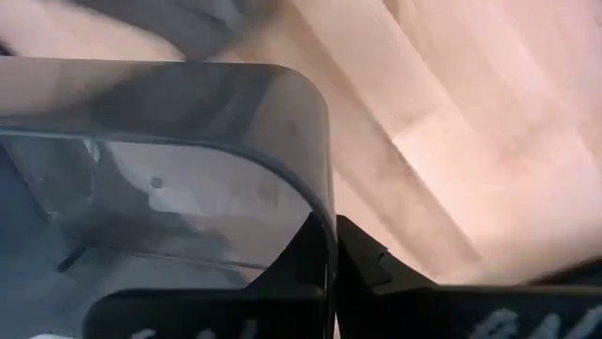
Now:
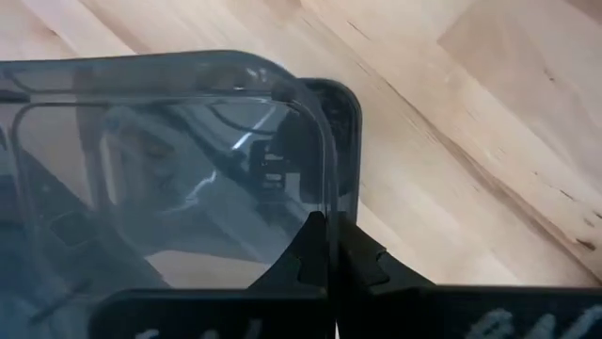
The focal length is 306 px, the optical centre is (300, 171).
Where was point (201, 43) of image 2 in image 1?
out of view
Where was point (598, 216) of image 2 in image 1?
out of view
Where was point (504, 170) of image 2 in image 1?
out of view
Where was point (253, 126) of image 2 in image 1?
out of view
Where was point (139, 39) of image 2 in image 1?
out of view
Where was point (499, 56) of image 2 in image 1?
out of view
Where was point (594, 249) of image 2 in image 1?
out of view
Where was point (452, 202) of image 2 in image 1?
[548, 43]
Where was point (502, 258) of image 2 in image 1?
[590, 139]
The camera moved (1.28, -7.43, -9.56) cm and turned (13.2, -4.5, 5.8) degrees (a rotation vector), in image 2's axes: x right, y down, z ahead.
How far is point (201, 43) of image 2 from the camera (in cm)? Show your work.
Same point in image 1: out of view, so can't triangulate
Estimated depth: about 28.6 cm
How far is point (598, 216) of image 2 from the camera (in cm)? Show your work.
Same point in image 1: out of view, so can't triangulate
Estimated depth: about 24.3 cm
